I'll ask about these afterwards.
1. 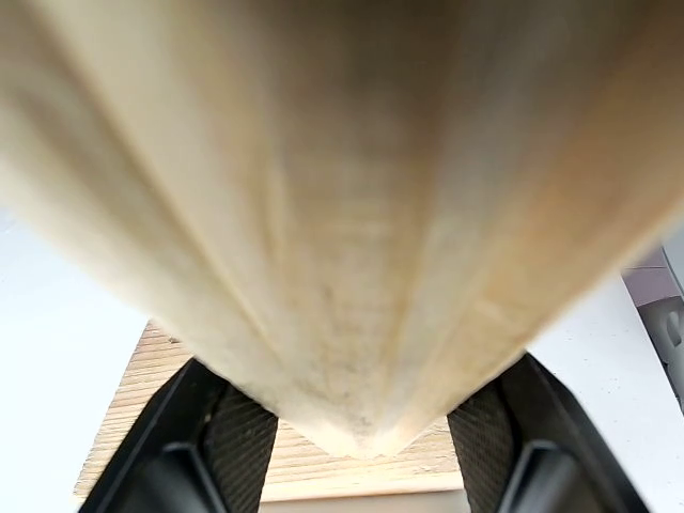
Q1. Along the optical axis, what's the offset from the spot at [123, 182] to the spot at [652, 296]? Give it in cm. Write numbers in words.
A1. sixteen centimetres

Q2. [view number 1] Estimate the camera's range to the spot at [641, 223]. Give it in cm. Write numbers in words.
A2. six centimetres

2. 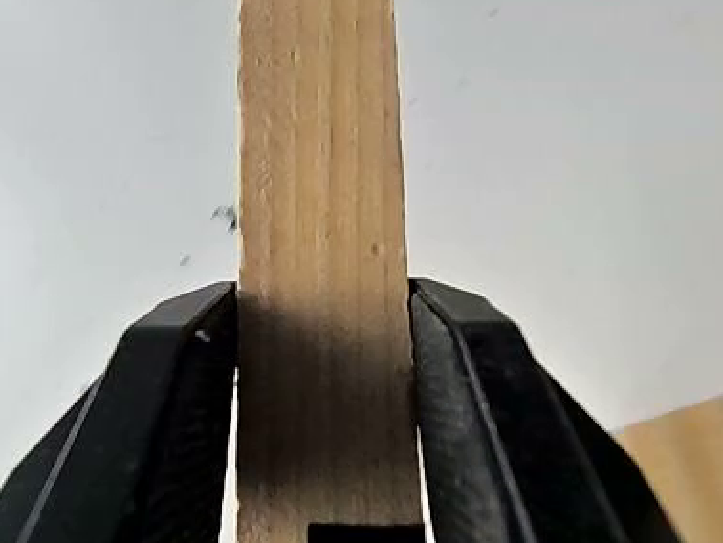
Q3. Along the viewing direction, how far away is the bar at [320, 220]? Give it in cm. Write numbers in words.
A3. ten centimetres

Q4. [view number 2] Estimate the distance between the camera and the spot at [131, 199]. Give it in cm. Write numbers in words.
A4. twenty-four centimetres

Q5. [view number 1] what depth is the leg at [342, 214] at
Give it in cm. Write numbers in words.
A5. four centimetres

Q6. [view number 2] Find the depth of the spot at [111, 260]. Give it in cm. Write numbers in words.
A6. twenty-two centimetres

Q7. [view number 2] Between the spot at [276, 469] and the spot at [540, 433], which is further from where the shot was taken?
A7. the spot at [276, 469]

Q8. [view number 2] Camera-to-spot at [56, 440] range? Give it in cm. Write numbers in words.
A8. six centimetres

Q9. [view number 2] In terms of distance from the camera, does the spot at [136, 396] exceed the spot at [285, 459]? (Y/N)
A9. N

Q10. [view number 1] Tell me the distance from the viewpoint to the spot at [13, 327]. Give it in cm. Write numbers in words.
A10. thirty-two centimetres

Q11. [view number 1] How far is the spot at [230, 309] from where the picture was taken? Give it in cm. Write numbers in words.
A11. six centimetres

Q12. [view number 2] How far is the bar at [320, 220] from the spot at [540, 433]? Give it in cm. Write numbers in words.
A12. five centimetres

